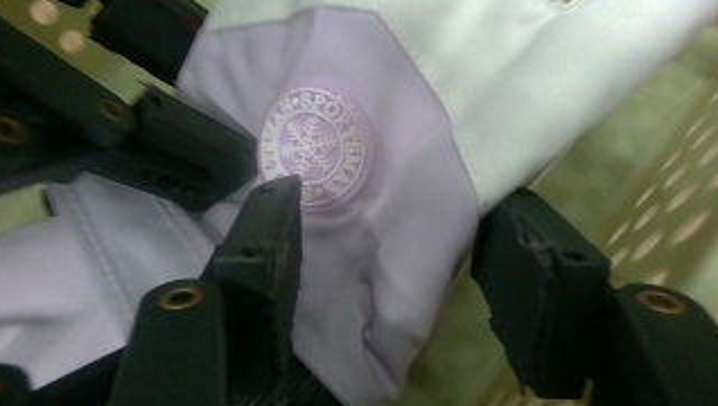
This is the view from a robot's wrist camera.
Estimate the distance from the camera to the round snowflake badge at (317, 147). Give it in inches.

3.7

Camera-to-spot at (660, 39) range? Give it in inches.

3.6

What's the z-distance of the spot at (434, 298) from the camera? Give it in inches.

3.5

